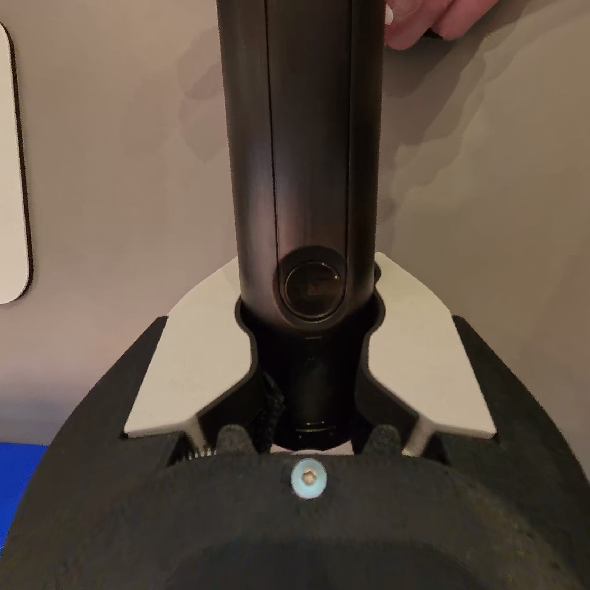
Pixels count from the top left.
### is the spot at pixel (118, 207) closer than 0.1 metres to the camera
No

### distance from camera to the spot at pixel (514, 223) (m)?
0.174 metres

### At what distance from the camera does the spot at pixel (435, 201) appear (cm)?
18.2 centimetres

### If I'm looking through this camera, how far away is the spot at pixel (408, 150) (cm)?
18.1 centimetres

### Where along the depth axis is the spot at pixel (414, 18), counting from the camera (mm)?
137 millimetres

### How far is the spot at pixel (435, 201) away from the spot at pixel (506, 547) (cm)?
18.1 centimetres

